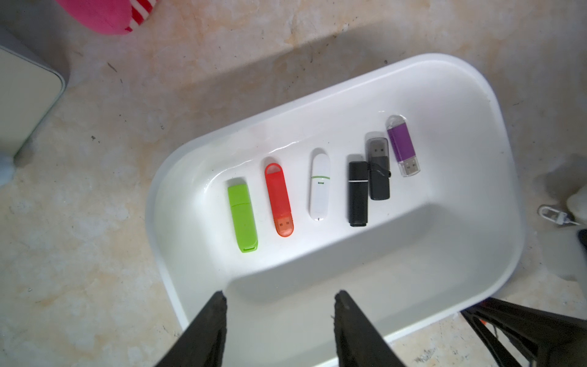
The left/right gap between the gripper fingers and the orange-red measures 0.3 in left.
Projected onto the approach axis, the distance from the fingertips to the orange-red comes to 3.9 in.
